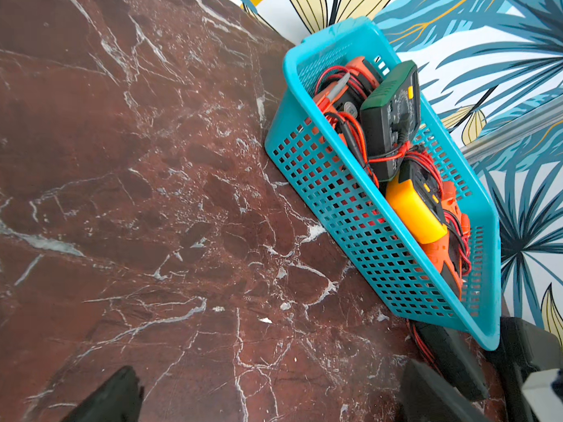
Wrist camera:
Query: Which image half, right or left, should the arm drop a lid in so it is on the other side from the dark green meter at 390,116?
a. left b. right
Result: a
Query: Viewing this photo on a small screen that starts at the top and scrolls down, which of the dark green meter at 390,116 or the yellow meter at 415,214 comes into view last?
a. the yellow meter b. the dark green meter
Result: a
